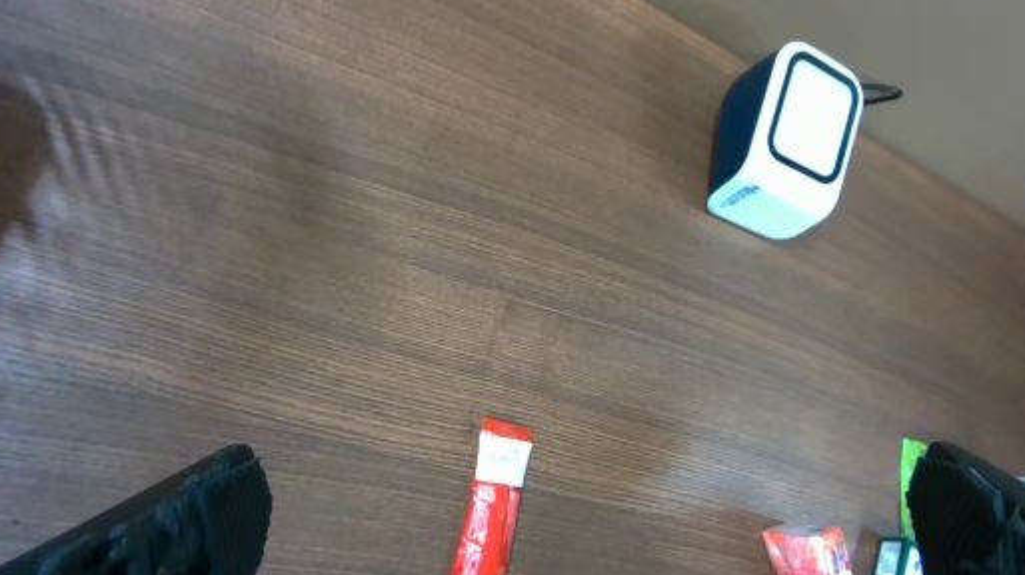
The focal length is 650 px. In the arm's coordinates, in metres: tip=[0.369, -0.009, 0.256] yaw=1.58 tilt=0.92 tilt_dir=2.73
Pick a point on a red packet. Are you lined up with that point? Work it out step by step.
Red packet: pixel (482, 558)
Going straight down, the gripper lands at: (325, 481)
Offset right in the image ~ 0.085 m
Offset up in the image ~ -0.037 m
Image right, in the arm's axes = (cos(yaw), sin(yaw)) = (cos(1.58), sin(1.58)) = (-0.009, 1.000)
Image up, in the arm's axes = (-sin(yaw), cos(yaw)) = (-1.000, -0.009)
Move = offset right * image right + offset up * image up = 0.085 * (-0.009, 1.000) + (-0.037) * (-1.000, -0.009) = (0.036, 0.085) m
Goal = tip + move = (0.369, -0.009) + (0.036, 0.085) = (0.405, 0.076) m
Length of the move = sqrt(0.036**2 + 0.085**2) = 0.092 m
Lined up (within 0.02 m)? 0.092 >= 0.02, so no
